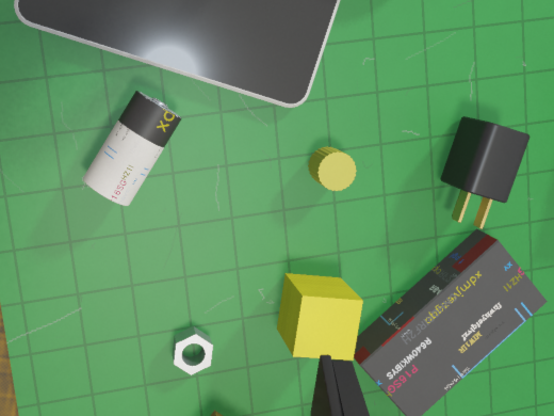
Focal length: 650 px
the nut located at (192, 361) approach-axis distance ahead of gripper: 155 mm
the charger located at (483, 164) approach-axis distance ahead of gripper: 192 mm
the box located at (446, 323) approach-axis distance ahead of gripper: 166 mm
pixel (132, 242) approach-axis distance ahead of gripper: 179 mm
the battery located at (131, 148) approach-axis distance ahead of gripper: 176 mm
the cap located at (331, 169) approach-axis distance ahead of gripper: 193 mm
